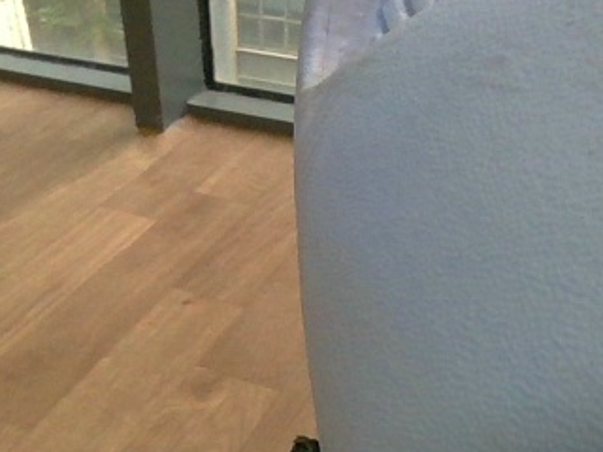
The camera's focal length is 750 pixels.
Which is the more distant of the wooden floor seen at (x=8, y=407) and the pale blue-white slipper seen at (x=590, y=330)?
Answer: The wooden floor.
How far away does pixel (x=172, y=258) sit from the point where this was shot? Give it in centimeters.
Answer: 103.9 centimetres.
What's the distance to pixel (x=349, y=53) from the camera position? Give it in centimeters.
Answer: 8.5 centimetres.
